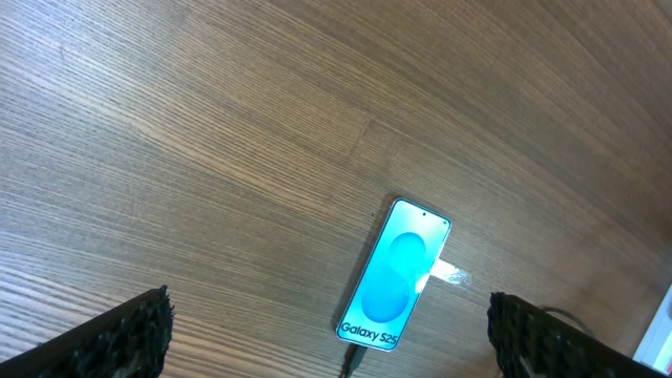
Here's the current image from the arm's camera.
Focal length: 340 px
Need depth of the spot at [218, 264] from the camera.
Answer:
The spot at [218, 264] sits about 11.2 inches away.
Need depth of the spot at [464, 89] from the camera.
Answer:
The spot at [464, 89] sits about 13.1 inches away.
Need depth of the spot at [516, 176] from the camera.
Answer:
The spot at [516, 176] sits about 14.5 inches away.
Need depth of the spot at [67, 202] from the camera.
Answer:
The spot at [67, 202] sits about 9.6 inches away.
